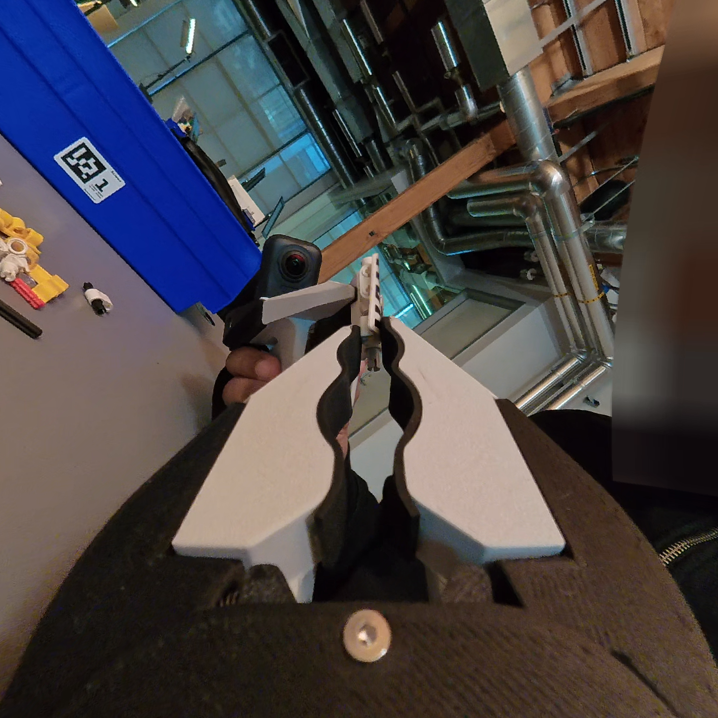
Question: Give the depth of point (552, 181) relative to the camera. I need it in metres. Format: JSON
Answer: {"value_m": 2.38}

Question: Find the depth of point (453, 339). I need it in metres. Format: JSON
Answer: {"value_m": 3.77}

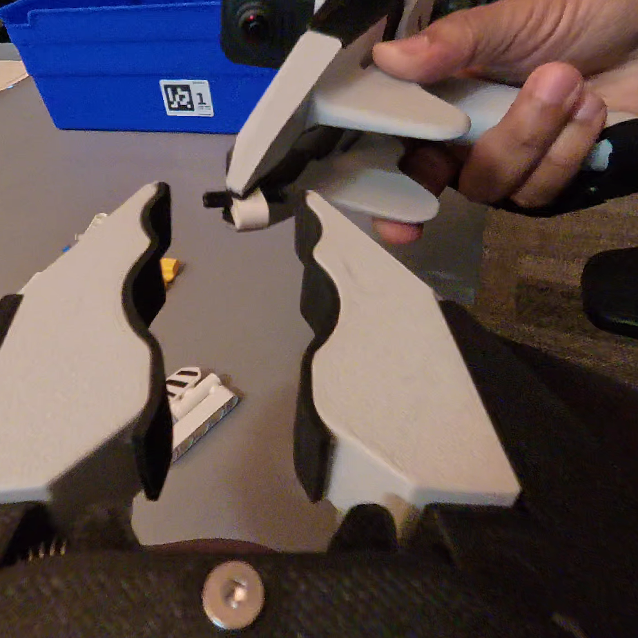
Question: Give the depth of point (147, 29) relative to the camera. I need it in metres. Format: JSON
Answer: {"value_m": 0.33}

Question: Find the depth of point (574, 591). I need it in metres. Format: JSON
Answer: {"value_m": 0.06}

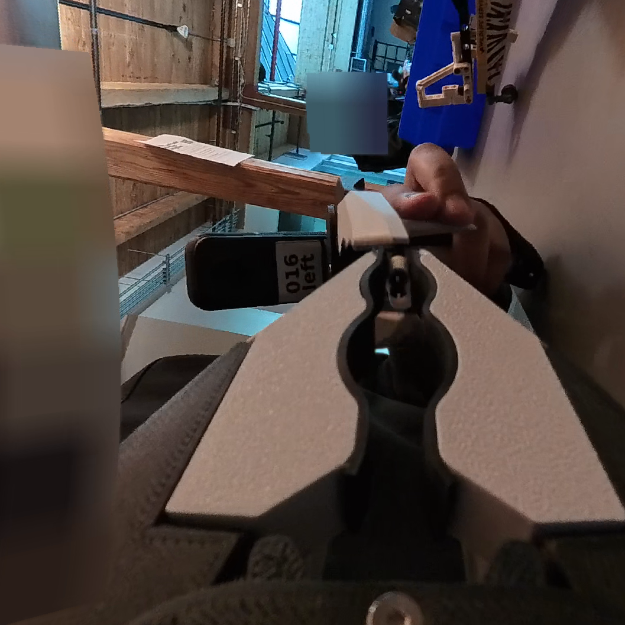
Question: Give the depth of point (543, 554) relative to the camera. I need it in metres. Format: JSON
Answer: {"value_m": 0.06}

Question: Find the depth of point (434, 116). I need it in metres. Format: JSON
Answer: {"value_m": 0.58}

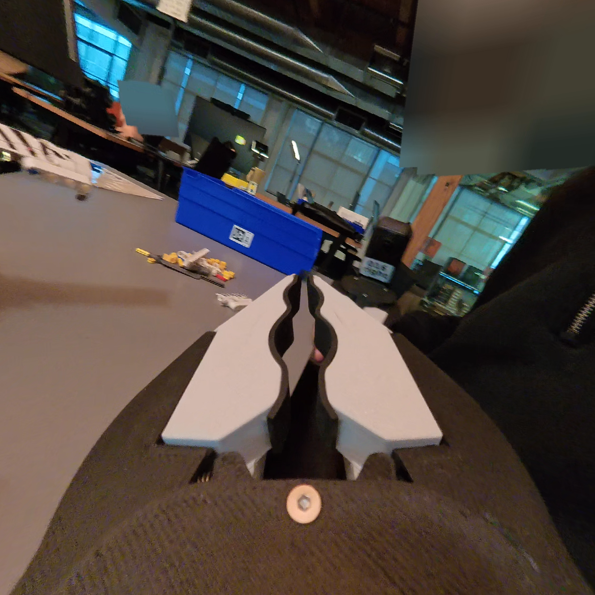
Question: Give the depth of point (366, 374) relative to the camera. I need it in metres. Format: JSON
Answer: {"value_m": 0.08}

Question: Find the depth of point (316, 23). I need it in metres. Format: JSON
Answer: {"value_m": 4.24}

